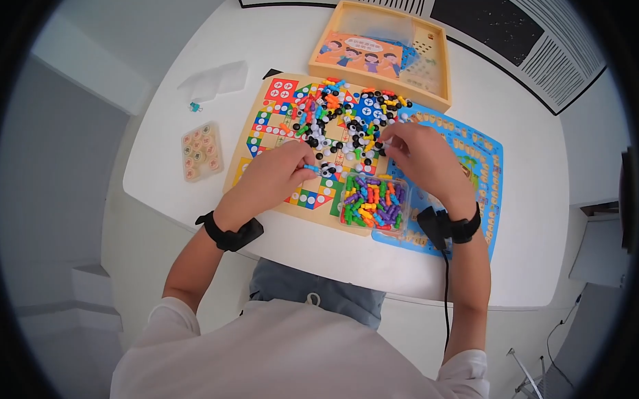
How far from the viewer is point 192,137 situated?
37.0cm

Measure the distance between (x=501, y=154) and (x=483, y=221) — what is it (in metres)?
0.177

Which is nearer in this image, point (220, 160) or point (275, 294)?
point (220, 160)

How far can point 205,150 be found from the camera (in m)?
0.366

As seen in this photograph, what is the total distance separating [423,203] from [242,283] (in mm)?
593

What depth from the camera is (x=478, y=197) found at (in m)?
0.346

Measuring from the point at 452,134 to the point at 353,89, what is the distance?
227mm

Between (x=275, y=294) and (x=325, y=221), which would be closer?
(x=325, y=221)

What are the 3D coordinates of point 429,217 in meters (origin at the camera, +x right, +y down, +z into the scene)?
(0.166, 0.027, 0.286)

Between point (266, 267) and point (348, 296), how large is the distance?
223 mm

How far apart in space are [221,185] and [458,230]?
0.414 meters

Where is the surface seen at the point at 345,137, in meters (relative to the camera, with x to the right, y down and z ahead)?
(0.048, -0.114, 0.373)

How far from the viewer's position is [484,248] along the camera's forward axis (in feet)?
0.811

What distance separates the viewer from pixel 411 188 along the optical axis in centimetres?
34.6

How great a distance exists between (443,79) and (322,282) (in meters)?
0.577

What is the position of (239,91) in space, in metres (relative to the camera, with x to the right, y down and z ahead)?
(-0.176, -0.240, 0.400)

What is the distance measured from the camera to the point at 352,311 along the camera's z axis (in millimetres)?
440

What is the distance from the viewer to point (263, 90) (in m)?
0.395

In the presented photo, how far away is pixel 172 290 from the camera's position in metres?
0.263

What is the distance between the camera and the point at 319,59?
15.22 inches
